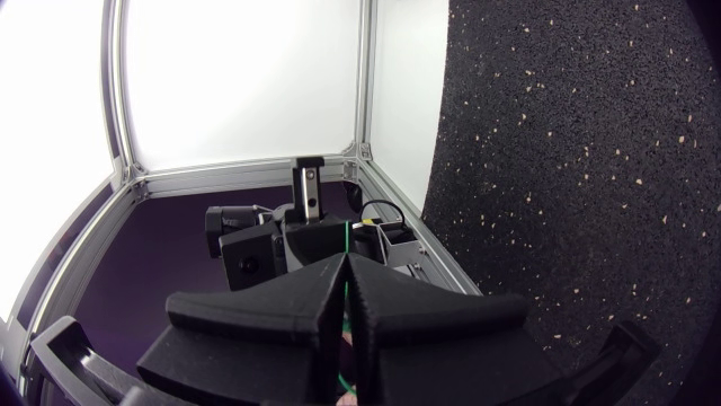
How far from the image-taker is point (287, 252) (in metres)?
0.162

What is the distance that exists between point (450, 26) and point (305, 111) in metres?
0.485

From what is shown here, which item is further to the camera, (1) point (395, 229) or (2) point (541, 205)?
(1) point (395, 229)

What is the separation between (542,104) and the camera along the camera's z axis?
0.198 m

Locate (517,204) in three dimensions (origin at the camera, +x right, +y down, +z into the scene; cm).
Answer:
(19.4, 1.7, 25.1)

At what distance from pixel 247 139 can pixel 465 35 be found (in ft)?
2.044

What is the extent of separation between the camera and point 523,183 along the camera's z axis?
0.241m

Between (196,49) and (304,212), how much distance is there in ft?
2.168

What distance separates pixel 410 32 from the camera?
0.446m

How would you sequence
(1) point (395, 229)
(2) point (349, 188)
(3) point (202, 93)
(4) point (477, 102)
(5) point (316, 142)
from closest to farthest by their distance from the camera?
(4) point (477, 102)
(1) point (395, 229)
(3) point (202, 93)
(5) point (316, 142)
(2) point (349, 188)

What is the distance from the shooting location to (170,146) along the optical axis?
2.075 feet

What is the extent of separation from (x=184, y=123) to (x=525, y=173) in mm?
798

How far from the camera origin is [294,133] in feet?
2.393

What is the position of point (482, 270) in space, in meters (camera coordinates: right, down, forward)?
(0.186, 0.112, 0.313)

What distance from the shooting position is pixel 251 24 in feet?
1.794

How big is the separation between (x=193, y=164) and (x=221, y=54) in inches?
13.30

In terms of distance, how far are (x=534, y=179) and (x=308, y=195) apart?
232 mm

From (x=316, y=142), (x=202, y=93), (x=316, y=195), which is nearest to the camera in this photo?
(x=316, y=195)

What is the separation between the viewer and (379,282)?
6.8 cm

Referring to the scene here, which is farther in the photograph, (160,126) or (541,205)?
(160,126)

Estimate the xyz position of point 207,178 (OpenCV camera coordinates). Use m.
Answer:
(-0.425, -0.035, 0.685)

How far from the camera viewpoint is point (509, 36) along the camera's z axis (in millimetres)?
215

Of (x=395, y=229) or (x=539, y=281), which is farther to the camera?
(x=395, y=229)
